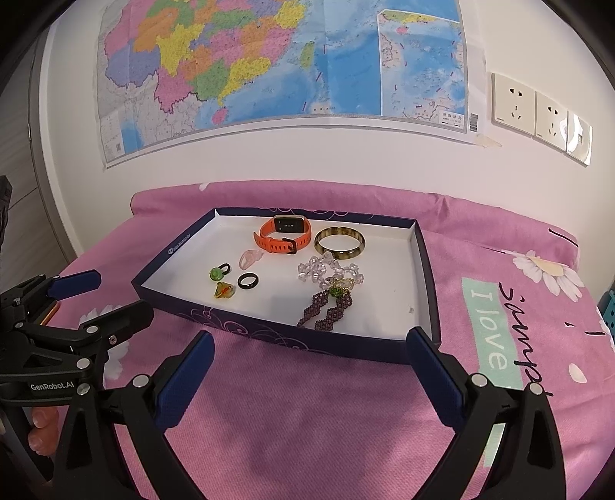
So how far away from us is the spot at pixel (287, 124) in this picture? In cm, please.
Its depth is about 33.2 cm.
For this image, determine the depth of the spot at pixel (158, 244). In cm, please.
Estimated at 33.2 cm.
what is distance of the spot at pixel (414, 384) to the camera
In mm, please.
That's 145 mm.
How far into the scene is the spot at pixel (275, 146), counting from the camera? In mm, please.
Estimated at 361 mm.
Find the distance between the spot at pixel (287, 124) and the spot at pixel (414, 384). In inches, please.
approx 15.1 in
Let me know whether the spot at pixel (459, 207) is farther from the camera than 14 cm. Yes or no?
yes
